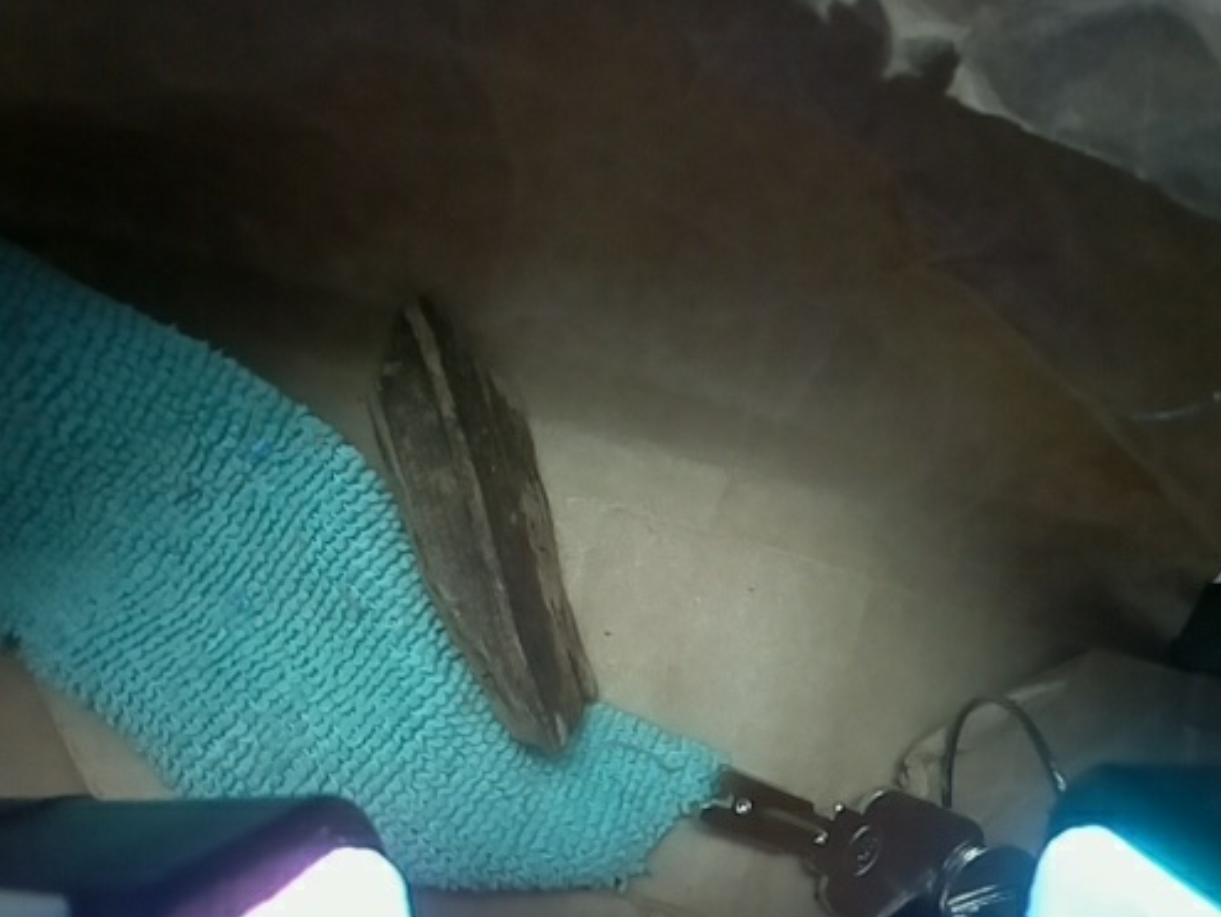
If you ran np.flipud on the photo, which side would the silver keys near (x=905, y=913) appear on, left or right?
Right

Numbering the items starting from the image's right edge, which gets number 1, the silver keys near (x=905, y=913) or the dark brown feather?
The silver keys

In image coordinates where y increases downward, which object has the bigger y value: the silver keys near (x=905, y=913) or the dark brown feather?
The silver keys

